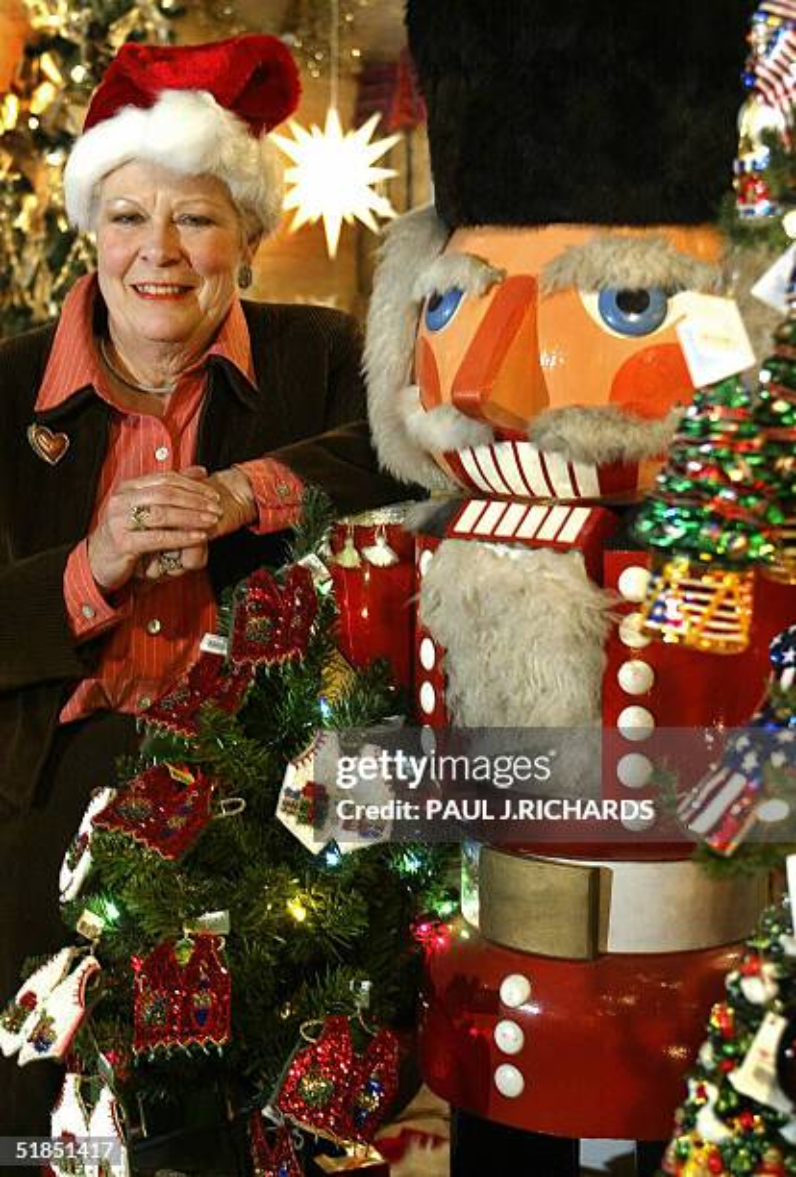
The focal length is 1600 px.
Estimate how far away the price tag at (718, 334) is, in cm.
96.2
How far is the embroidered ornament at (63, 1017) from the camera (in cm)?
139.8
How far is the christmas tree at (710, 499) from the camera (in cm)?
94.5
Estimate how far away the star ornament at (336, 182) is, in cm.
275.4
